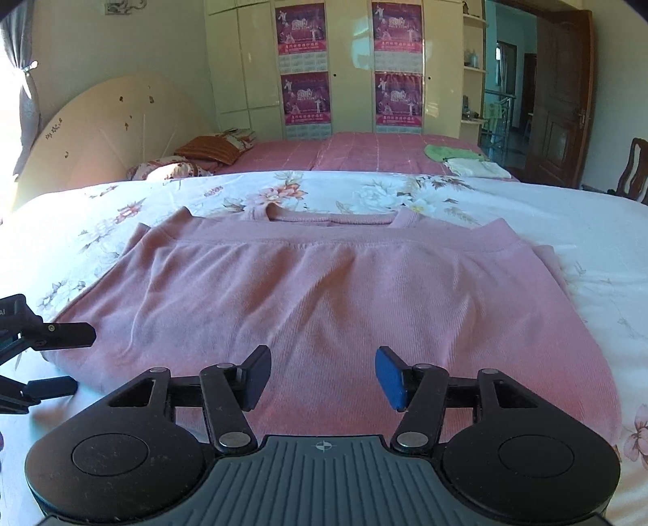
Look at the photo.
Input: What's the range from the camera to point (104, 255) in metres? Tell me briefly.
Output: About 0.354 meters.
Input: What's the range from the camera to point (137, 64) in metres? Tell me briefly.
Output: About 1.169 meters.
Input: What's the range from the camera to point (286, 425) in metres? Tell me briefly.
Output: About 0.169 meters.
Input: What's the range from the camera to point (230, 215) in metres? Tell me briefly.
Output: About 0.390 meters.
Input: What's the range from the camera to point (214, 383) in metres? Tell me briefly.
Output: About 0.081 meters.
